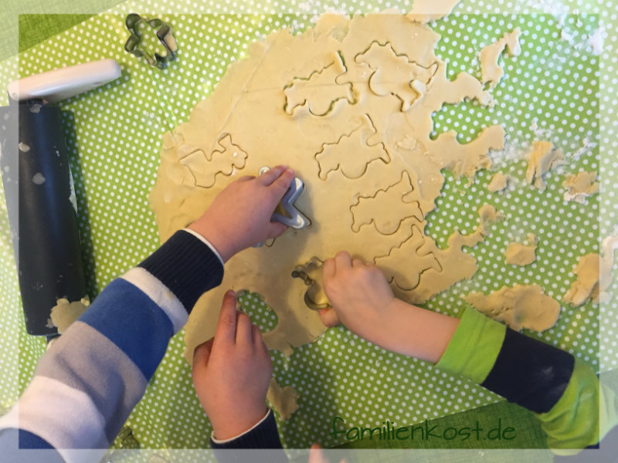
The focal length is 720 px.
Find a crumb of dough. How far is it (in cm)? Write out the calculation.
Pixel: (518, 306)
Edges: (463, 298), (559, 313)
Span in the image = sqrt((559 - 463)^2 + (313 - 298)^2) = 97 px
Physical span ≈ 9.6 cm
Depth = focal length * physical span / span in the image = 720 * 9.6 / 97 = 71.3 cm
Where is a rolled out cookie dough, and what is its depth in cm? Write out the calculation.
Pixel: (325, 165)
Edges: (186, 326), (464, 72)
Span in the image = sqrt((464 - 186)^2 + (326 - 72)^2) = 377 px
Physical span ≈ 37.2 cm
Depth = focal length * physical span / span in the image = 720 * 37.2 / 377 = 71.0 cm
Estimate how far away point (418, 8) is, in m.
0.696
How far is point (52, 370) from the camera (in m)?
0.622
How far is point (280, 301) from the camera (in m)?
0.740
